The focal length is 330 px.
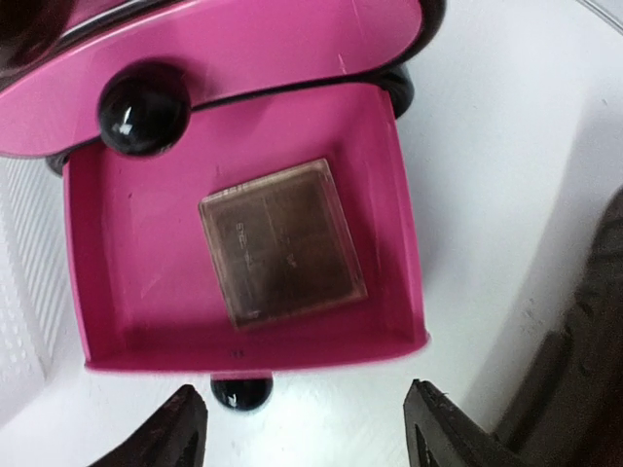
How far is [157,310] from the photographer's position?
0.172 meters

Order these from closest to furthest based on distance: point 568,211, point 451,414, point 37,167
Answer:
point 451,414
point 568,211
point 37,167

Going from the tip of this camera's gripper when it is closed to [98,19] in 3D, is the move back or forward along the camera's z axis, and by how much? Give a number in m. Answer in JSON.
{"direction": "back", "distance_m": 0.031}

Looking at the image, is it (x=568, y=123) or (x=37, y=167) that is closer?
(x=568, y=123)

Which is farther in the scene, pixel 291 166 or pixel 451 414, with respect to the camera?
pixel 291 166

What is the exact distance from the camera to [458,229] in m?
0.167

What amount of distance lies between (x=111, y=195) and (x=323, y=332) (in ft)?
0.471

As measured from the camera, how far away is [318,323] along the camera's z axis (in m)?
0.155

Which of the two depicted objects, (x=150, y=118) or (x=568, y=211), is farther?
(x=568, y=211)

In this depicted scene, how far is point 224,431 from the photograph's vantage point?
0.553 ft

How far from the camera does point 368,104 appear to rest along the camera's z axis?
141 millimetres

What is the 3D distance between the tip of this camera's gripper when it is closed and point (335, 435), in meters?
0.092

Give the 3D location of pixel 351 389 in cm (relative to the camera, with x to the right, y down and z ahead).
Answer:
(2.5, 8.3, 16.4)

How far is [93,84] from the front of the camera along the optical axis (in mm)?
86

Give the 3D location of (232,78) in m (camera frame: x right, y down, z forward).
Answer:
(-0.025, -0.053, 0.103)

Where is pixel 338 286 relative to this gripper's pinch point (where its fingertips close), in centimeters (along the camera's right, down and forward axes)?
(1.5, -2.7, 6.0)

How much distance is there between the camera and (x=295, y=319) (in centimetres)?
15.6

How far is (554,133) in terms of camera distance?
165mm

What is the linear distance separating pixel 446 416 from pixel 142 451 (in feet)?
0.234

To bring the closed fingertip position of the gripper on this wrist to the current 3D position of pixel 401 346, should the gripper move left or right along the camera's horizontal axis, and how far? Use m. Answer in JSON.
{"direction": "right", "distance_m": 0.039}

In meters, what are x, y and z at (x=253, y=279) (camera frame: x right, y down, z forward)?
(-0.025, 0.022, 0.159)

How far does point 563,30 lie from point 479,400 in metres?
0.271

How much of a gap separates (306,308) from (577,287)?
16.3 cm

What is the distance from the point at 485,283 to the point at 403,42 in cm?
13.1

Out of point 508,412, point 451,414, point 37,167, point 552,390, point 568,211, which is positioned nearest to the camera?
point 451,414

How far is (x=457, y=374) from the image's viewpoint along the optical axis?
0.520ft

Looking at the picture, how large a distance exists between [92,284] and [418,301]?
0.164 meters
